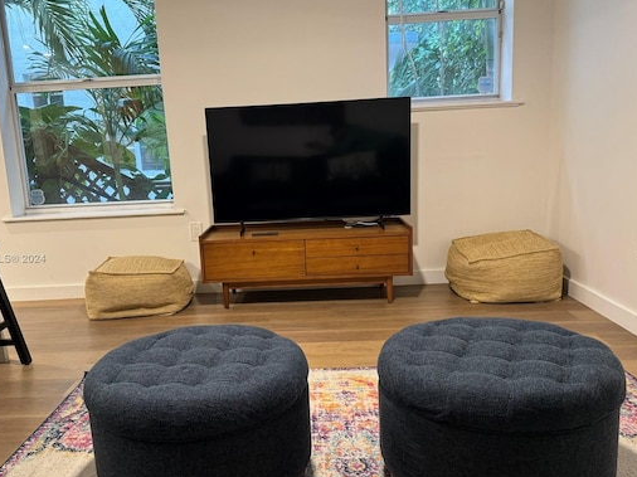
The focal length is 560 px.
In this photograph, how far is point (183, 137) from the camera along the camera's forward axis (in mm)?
3769

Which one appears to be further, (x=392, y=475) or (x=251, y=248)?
(x=251, y=248)

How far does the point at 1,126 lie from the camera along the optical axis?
3.76m

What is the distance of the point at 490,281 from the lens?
3.40 m

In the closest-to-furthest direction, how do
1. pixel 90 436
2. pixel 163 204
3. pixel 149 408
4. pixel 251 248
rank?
1. pixel 149 408
2. pixel 90 436
3. pixel 251 248
4. pixel 163 204

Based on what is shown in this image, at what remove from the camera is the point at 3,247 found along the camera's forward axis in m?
3.87

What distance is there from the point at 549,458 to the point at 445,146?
2.79 m

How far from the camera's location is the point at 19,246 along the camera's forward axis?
152 inches

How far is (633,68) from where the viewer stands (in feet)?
9.29

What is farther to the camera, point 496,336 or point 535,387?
point 496,336

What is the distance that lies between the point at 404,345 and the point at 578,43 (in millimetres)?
2647

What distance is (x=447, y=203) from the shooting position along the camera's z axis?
153 inches

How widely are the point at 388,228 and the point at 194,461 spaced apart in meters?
2.49

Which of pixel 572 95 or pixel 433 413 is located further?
pixel 572 95

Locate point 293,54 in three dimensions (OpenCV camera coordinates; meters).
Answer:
(-0.16, -1.20, 3.71)

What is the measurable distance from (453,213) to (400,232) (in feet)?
2.02

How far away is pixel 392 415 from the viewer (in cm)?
148

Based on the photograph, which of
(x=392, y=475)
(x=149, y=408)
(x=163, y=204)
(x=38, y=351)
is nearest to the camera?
(x=149, y=408)

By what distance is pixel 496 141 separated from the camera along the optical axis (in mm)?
3835

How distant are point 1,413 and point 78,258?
1868 millimetres

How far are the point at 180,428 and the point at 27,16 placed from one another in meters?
3.69

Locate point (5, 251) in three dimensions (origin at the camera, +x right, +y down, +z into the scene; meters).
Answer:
(-2.24, 0.09, 3.88)

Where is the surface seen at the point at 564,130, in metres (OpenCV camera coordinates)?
(1.54, -0.67, 3.62)
